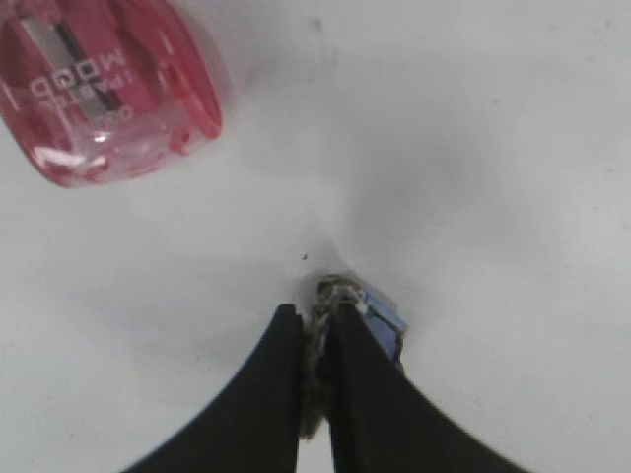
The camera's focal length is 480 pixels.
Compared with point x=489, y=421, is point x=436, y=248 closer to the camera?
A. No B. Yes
B. Yes
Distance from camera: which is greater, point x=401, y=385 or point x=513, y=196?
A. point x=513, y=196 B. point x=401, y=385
A. point x=513, y=196
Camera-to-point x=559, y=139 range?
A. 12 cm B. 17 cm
A. 12 cm
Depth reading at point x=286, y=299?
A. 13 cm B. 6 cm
A. 13 cm
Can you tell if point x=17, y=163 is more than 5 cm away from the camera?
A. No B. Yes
B. Yes
